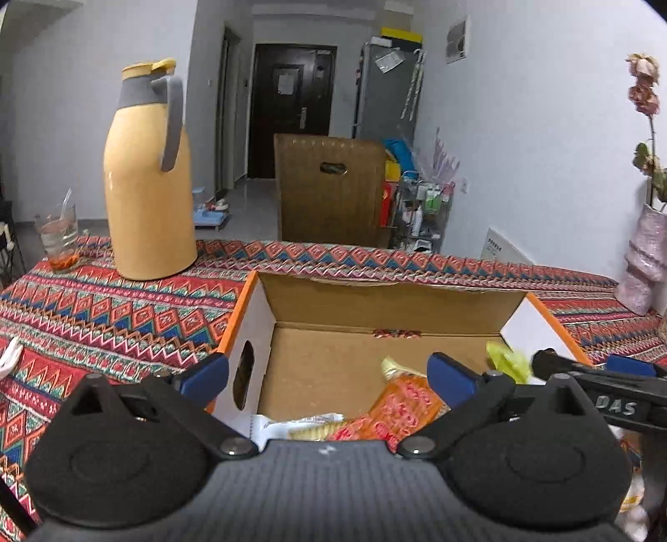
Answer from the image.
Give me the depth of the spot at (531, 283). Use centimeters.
51.0
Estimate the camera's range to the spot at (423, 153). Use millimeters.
2361
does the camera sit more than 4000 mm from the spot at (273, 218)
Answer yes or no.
no
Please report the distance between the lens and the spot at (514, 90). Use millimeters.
1089
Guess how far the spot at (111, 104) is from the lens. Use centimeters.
190.4
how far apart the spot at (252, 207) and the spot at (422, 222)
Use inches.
75.4
